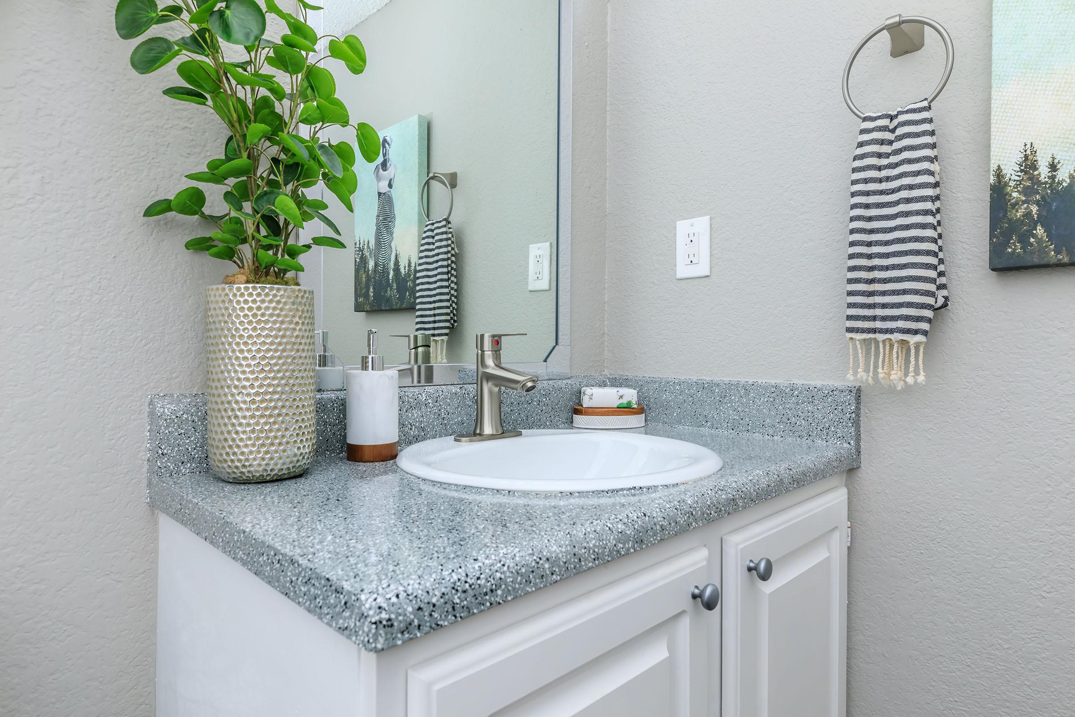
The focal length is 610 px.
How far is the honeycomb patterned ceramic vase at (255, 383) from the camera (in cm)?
72.4
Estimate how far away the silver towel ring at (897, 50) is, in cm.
95.0
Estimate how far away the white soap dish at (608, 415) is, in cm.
125.3
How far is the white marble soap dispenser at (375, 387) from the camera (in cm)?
86.9
